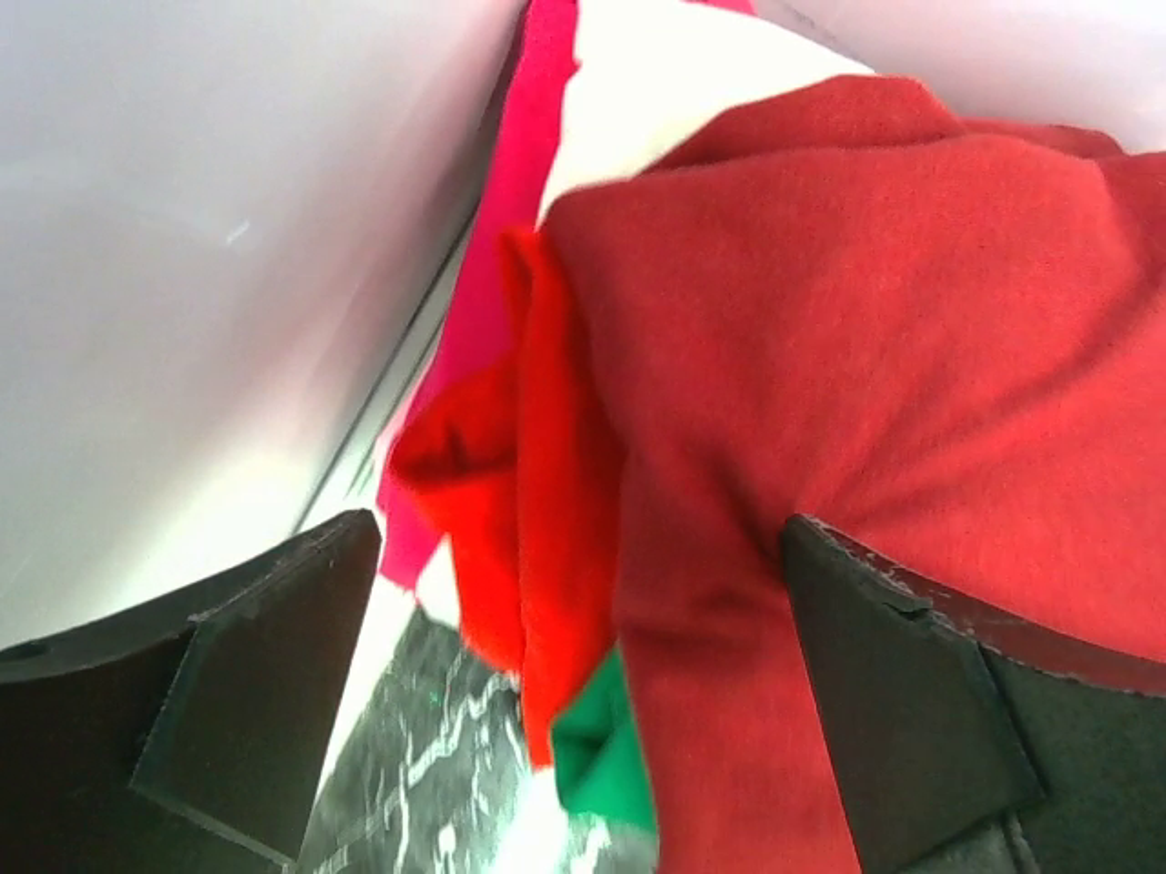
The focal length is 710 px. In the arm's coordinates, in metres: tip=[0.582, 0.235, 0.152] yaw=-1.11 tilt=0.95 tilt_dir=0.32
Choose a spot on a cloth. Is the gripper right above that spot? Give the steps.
Cloth: at (602, 774)
Spot straight below the gripper: (561, 530)
Error right in the image ≈ 0.016 m
Error up in the image ≈ -0.067 m
Image right, in the arm's axes = (cos(yaw), sin(yaw)) = (cos(-1.11), sin(-1.11)) = (0.445, -0.896)
Image up, in the arm's axes = (-sin(yaw), cos(yaw)) = (0.896, 0.445)
Move = error right × image right + error up × image up = 0.016 × (0.445, -0.896) + (-0.067) × (0.896, 0.445) = (-0.053, -0.044) m
Target = tip + move = (0.582, 0.235) + (-0.053, -0.044) = (0.529, 0.191) m
Distance to move = √((-0.053)² + (-0.044)²) = 0.069 m
Lined up (within 0.02 m)? 0.069 ≥ 0.02, so no
